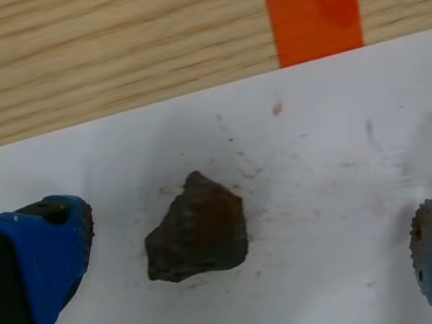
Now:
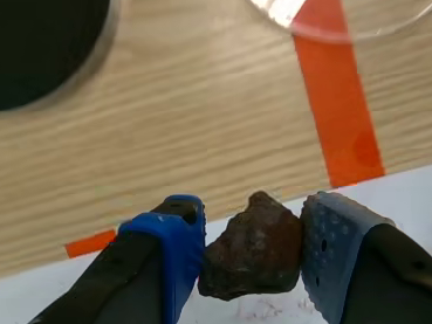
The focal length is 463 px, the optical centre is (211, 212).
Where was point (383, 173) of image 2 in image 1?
[363, 41]
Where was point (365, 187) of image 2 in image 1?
[334, 65]
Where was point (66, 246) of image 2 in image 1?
out of view
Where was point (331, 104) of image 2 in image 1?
out of view
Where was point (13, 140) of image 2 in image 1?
out of view
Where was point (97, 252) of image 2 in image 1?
out of view
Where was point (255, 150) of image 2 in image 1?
[157, 0]
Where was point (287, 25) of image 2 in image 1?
out of view
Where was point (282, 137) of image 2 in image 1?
out of view
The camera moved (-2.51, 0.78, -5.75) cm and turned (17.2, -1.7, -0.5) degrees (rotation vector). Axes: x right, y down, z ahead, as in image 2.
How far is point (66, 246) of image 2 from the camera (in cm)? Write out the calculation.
Same point in image 1: out of view, so can't triangulate
Estimated depth ≈ 17.5 cm
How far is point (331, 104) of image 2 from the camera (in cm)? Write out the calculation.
Same point in image 1: out of view, so can't triangulate
Estimated depth ≈ 16.9 cm
